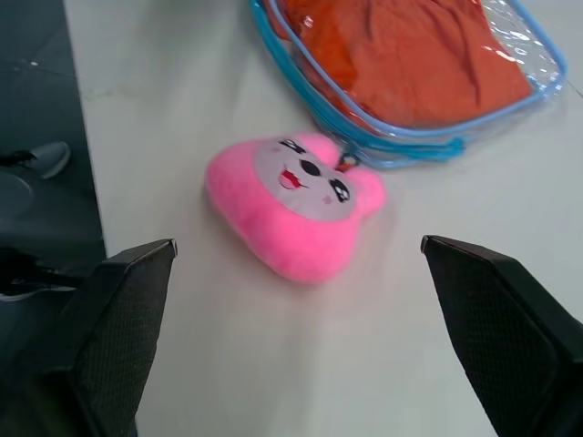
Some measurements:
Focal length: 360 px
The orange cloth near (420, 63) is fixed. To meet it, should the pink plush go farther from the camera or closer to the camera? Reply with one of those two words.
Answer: farther
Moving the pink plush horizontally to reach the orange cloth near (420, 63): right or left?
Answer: right
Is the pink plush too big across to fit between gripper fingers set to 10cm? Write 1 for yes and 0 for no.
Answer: 0
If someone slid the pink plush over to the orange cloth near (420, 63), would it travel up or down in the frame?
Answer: up
